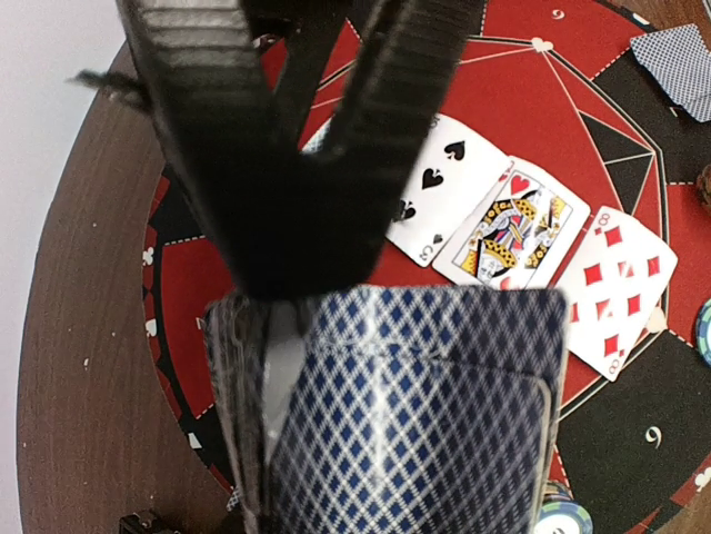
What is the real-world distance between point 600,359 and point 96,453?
410 millimetres

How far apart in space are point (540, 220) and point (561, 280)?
0.036 metres

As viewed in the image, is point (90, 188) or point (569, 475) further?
point (90, 188)

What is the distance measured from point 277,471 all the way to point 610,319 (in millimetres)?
192

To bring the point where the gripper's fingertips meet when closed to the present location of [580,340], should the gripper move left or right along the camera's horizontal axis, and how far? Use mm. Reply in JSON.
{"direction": "right", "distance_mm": 113}

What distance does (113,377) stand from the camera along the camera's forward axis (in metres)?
0.267

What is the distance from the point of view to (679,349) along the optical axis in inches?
6.33

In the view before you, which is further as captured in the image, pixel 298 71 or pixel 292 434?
pixel 298 71

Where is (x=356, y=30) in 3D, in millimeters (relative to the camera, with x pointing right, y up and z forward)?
(-8, 202, 260)

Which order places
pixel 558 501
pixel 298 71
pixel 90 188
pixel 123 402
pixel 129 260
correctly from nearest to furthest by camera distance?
pixel 298 71 < pixel 558 501 < pixel 123 402 < pixel 129 260 < pixel 90 188

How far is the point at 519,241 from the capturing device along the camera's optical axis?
194 millimetres

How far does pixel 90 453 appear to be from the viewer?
0.867 ft

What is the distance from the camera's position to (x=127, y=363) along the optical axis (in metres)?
0.265

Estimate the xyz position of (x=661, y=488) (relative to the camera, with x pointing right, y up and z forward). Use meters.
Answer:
(0.173, -0.123, 0.147)

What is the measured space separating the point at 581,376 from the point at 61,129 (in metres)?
0.592

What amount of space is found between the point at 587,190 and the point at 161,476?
1.194 ft

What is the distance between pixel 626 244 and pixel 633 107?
10.5 cm

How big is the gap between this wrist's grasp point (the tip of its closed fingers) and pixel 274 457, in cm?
5.5

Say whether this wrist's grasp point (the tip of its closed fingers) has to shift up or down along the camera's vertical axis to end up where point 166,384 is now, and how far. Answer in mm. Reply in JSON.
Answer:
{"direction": "down", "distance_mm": 28}

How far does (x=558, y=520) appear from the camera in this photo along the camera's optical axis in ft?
0.437

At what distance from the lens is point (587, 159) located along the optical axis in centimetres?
19.5

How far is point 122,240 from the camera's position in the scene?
0.291m

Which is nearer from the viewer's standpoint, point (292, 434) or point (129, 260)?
point (292, 434)

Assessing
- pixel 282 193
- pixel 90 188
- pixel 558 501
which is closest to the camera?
pixel 282 193

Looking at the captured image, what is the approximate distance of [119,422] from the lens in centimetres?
25.8

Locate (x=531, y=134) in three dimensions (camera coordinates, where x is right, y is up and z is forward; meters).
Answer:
(0.104, 0.090, 0.208)

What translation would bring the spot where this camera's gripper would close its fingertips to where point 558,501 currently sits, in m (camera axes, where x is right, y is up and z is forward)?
(0.088, -0.051, 0.044)
